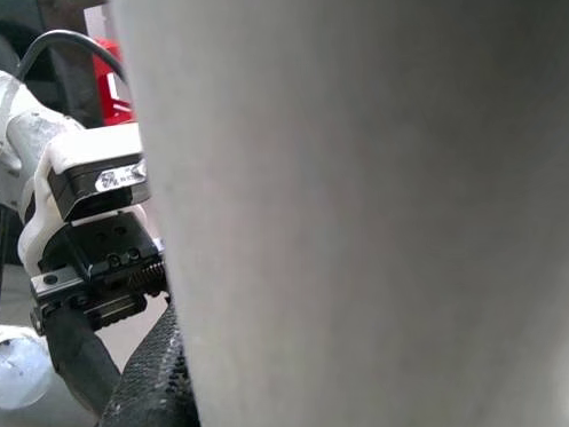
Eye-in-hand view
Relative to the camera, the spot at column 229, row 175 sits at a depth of 5.1 cm.
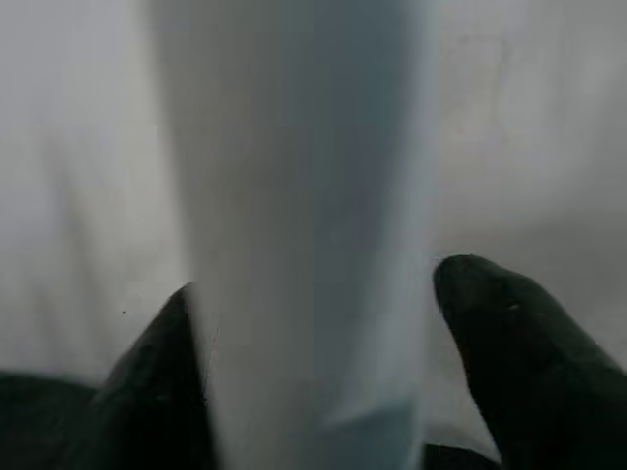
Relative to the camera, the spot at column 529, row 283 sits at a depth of 7.5 cm.
